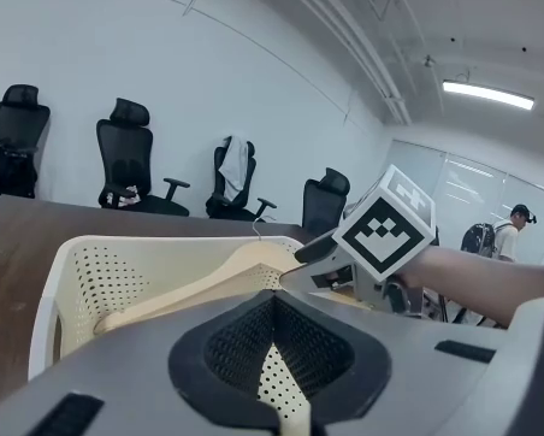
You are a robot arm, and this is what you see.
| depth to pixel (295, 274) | 232 millimetres |
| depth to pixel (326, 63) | 1857 millimetres |
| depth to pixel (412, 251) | 130 millimetres |
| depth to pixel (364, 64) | 1723 millimetres |
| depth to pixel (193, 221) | 597 millimetres |
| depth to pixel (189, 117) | 1402 millimetres |
